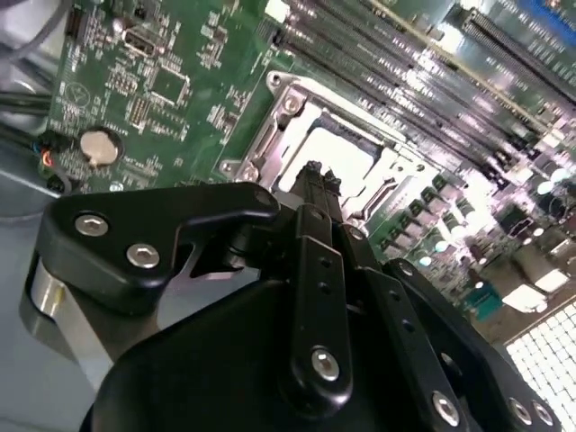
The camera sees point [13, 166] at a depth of 0.206 m.
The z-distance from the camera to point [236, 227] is 0.106 m.
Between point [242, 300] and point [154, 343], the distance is 0.022 m.
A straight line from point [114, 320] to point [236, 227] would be 0.045 m long.
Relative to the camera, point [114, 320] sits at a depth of 0.069 m.
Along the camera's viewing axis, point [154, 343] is 0.060 m out.
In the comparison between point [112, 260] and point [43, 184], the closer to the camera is point [112, 260].
